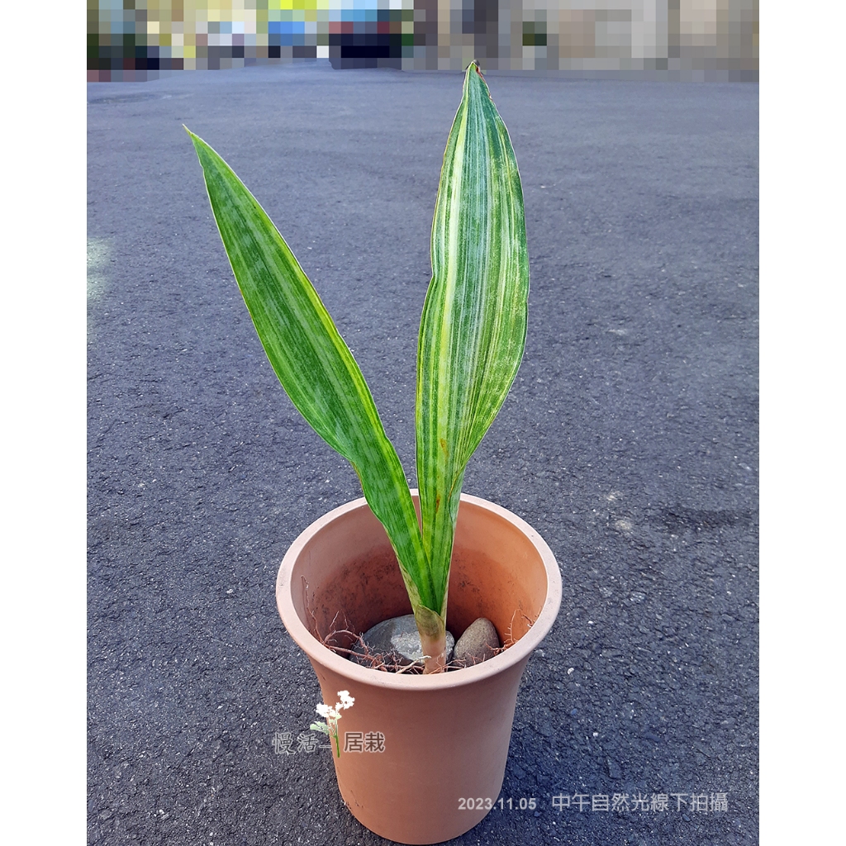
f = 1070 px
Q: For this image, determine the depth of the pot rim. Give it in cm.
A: In camera coordinates, the pot rim has a depth of 66 cm.
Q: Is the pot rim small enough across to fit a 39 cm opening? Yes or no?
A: Yes.
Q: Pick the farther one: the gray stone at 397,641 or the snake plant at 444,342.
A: Comparing the gray stone at 397,641 with the snake plant at 444,342, the object at greater depth is the gray stone.
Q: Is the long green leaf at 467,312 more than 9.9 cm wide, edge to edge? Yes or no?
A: No.
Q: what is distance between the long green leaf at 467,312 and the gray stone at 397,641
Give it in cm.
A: The segment joining the long green leaf at 467,312 and the gray stone at 397,641 has a length of 30 cm.
